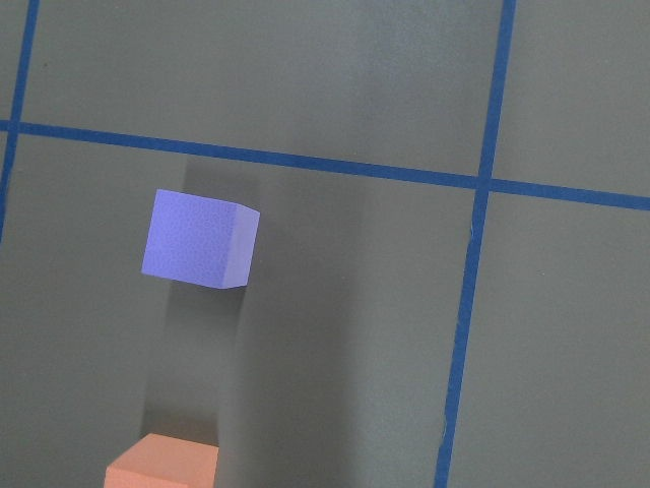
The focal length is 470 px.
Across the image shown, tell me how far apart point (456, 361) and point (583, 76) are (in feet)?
0.790

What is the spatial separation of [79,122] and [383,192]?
0.877ft

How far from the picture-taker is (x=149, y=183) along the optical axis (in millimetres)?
395

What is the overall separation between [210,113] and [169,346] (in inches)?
7.74

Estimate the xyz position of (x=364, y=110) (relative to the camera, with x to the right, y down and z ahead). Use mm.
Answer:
(31, -106, 377)

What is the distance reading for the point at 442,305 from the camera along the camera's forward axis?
367mm

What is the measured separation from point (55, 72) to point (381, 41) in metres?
0.282

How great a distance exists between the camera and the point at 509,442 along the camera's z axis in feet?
1.178

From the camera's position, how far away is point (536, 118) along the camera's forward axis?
363 millimetres

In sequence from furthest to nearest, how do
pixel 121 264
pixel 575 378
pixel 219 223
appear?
pixel 121 264
pixel 575 378
pixel 219 223

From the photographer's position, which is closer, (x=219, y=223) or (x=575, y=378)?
(x=219, y=223)

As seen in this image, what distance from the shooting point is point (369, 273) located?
1.225 feet

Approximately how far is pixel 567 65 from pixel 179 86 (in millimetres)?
312

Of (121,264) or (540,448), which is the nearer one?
(540,448)

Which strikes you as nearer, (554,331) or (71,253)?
(554,331)

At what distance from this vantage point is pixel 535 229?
1.185 feet

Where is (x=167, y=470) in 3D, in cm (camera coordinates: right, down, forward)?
(-11.3, 16.3, 33.5)

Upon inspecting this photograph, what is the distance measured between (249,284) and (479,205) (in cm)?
19.4

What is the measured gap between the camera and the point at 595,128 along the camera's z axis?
0.358m

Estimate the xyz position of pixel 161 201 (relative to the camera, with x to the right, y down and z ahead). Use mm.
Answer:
(-115, -28, 330)

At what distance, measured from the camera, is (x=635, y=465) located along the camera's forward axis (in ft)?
1.146

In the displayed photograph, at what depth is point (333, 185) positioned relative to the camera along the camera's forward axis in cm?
37.8

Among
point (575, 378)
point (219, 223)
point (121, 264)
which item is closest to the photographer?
point (219, 223)
